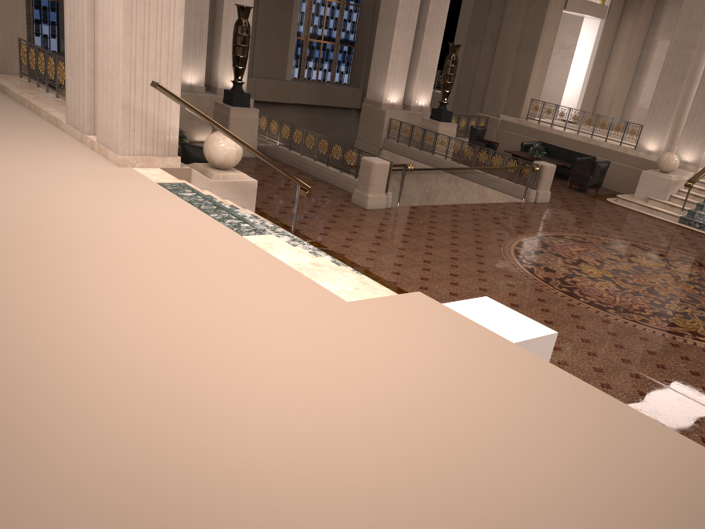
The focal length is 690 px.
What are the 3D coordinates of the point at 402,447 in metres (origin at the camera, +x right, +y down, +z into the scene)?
(0.25, 0.93, 3.44)

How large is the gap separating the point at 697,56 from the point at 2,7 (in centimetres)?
1484

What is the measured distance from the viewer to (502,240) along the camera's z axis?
11677 mm

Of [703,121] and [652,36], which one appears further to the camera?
[652,36]

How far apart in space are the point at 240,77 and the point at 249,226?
8.41 meters

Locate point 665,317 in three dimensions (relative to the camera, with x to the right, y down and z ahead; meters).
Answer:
(4.23, 0.71, 9.21)

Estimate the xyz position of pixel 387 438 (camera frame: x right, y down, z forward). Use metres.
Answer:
(0.18, 0.90, 3.49)

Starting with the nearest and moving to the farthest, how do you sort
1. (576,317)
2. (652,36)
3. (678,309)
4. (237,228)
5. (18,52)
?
(237,228)
(576,317)
(678,309)
(18,52)
(652,36)

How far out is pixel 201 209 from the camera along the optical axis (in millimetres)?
6945

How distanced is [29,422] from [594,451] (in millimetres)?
2890

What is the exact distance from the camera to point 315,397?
149 inches

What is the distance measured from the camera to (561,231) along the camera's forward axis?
1301 cm

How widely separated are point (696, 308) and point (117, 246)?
8.10m

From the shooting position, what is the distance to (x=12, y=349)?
3.78m

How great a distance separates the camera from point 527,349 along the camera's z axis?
5.55 meters

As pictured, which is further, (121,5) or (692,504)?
(121,5)

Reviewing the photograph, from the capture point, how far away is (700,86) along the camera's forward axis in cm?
1682

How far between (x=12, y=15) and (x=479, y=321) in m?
10.3

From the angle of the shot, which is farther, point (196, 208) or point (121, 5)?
point (121, 5)

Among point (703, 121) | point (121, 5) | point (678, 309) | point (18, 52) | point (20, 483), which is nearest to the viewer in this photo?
point (20, 483)

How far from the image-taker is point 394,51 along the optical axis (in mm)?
18236

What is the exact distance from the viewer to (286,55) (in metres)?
24.1

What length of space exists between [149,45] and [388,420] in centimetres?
575
